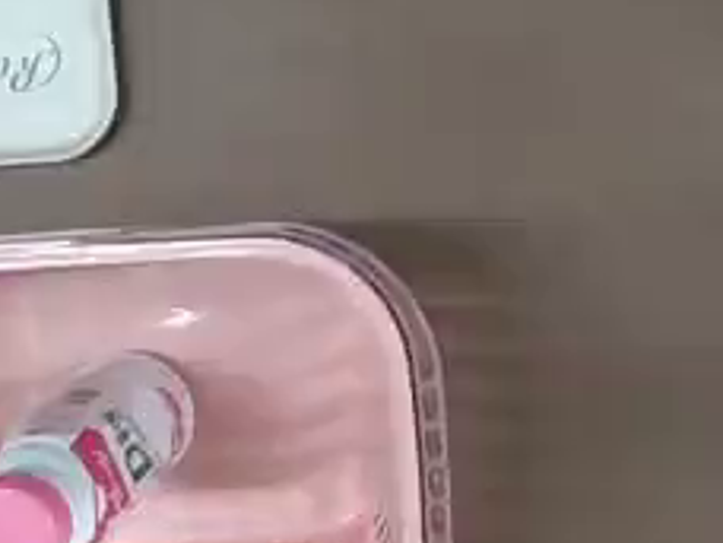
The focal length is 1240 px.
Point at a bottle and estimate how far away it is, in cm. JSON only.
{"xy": [112, 430], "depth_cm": 50.5}
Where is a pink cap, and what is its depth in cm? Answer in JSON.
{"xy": [14, 525], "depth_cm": 43.3}
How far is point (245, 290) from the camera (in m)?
0.624
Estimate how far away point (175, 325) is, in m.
0.628
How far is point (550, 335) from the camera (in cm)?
63.0
